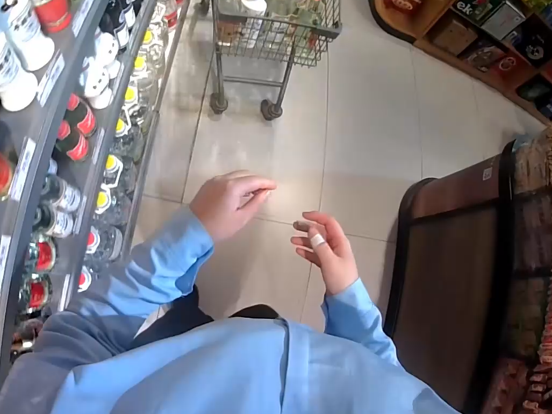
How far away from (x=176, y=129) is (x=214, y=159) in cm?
20.9

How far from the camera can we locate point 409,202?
1.518m

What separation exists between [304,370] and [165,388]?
122 millimetres

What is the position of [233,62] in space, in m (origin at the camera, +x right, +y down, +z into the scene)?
(-0.174, -0.674, 1.438)

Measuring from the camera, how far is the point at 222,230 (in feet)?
1.276

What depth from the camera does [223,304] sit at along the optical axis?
1.287 meters

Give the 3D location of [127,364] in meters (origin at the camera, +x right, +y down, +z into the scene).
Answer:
(-0.102, 0.120, 0.208)

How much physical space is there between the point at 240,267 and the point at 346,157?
0.687 metres

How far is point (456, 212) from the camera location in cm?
114.3

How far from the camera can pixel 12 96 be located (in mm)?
411

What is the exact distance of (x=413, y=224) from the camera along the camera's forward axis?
4.565ft

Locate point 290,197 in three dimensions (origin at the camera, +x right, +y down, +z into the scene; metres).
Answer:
(0.061, -0.038, 1.412)

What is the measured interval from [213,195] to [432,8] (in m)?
1.834

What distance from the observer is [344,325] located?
1.401 ft

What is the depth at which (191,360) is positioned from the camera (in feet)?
0.774

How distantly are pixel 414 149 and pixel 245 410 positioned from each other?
164.3 cm

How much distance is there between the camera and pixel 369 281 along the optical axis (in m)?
1.440
